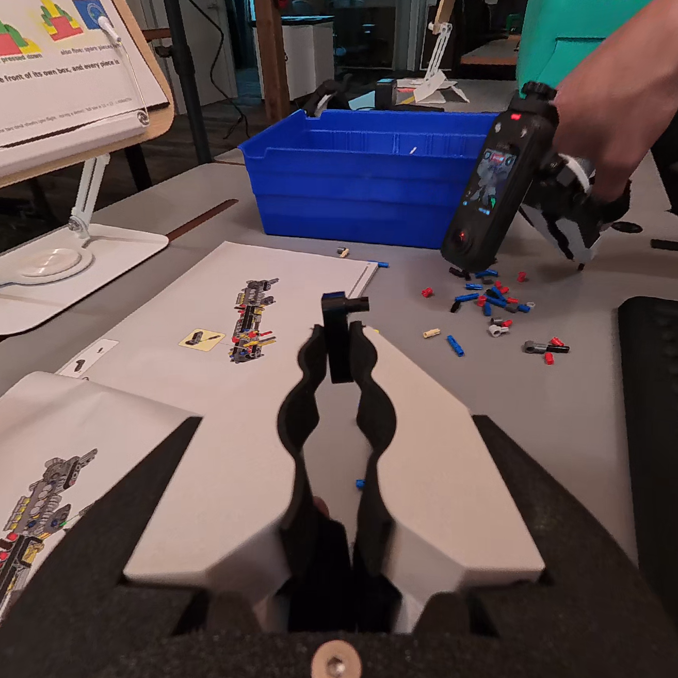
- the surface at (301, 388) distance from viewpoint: 104 millimetres
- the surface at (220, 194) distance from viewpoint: 677 millimetres
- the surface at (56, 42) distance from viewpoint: 396 millimetres
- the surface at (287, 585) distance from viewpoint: 186 millimetres
